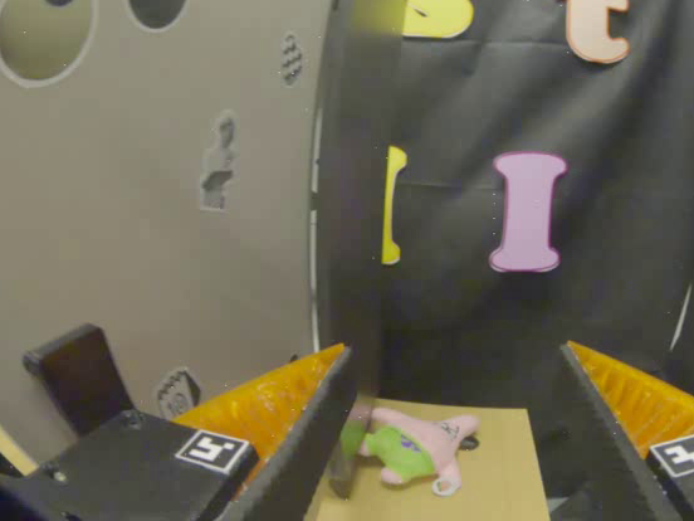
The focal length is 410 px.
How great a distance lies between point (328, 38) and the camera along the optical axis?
1.095 feet

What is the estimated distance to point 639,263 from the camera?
28.14 inches

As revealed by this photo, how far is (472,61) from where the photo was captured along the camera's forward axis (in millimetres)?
707

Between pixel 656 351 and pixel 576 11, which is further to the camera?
pixel 656 351

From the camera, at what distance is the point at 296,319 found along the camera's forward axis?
0.426 m

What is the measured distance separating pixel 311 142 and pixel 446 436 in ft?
2.173

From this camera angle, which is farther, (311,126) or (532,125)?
(532,125)

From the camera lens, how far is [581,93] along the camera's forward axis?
64.8 cm

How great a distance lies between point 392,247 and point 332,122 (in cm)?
55.4

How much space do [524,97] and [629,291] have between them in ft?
1.796

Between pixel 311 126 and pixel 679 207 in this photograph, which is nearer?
pixel 311 126

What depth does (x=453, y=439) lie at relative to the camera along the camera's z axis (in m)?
0.710

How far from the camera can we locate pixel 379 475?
68.8 cm

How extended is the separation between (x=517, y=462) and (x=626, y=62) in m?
0.983

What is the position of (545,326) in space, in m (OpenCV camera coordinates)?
(0.435, 0.188, 0.834)

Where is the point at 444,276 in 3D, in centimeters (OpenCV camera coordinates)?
(21.2, 4.2, 87.6)

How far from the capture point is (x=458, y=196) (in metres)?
0.810
